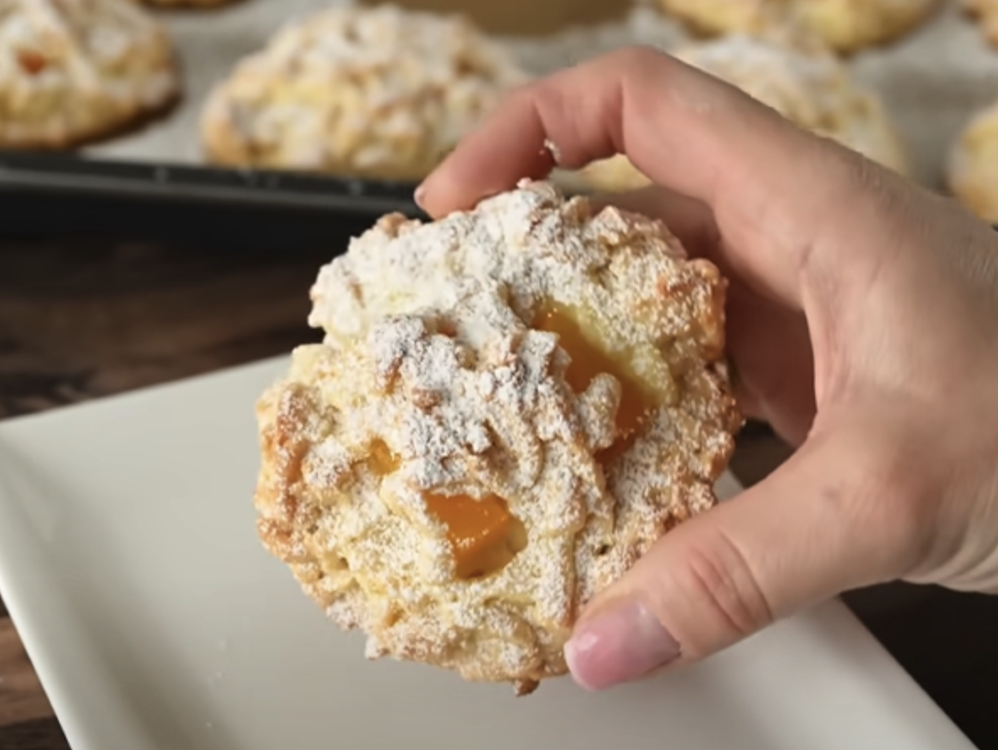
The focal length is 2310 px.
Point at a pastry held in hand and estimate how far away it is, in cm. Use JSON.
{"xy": [494, 425], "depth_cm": 35.3}
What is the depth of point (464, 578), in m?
0.358
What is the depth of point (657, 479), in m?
0.362
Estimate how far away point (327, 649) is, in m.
0.398
